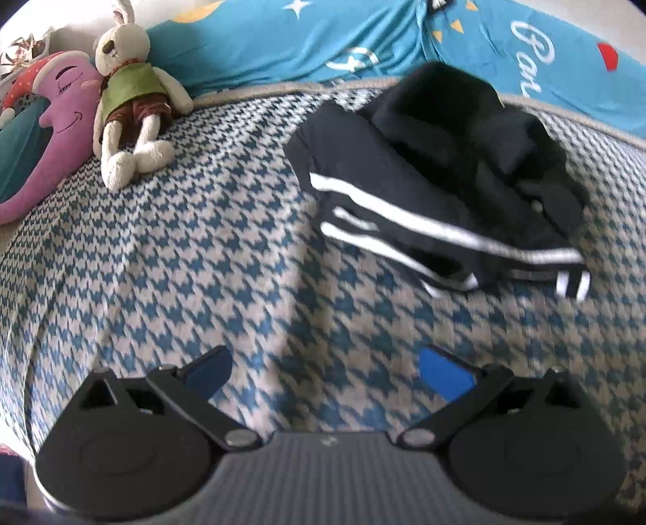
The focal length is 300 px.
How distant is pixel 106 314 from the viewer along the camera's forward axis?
192 millimetres

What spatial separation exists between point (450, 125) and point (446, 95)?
0.031m

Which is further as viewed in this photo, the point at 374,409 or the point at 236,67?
the point at 236,67

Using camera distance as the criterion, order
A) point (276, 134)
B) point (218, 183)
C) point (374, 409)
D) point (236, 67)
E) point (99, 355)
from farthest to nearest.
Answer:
point (236, 67) → point (276, 134) → point (218, 183) → point (99, 355) → point (374, 409)

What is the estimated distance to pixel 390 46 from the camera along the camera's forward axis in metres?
0.327

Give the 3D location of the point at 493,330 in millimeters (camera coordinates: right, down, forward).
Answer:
(101, 32, 165)

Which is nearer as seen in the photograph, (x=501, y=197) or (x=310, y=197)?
(x=501, y=197)

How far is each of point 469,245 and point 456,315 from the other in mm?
51

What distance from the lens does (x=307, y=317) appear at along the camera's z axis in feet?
0.580

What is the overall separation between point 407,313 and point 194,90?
1.586 feet

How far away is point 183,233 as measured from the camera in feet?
0.790

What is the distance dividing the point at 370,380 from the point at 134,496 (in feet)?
0.443

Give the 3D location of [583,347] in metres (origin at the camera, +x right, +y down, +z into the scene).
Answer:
(0.170, 0.046, 0.144)

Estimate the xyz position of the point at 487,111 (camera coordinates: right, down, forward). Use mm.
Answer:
(127, -134, 191)

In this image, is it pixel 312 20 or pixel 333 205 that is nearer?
pixel 333 205

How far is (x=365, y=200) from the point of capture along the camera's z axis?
185 millimetres

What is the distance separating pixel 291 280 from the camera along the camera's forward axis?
0.615 ft

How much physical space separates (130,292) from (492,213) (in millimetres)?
268

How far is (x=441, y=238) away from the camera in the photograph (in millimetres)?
147

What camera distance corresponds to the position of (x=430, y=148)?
16.3cm

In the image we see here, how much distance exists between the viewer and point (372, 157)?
0.165m

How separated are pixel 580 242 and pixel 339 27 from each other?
0.404 meters

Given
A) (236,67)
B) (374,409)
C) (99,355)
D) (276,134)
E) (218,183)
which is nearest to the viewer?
(374,409)
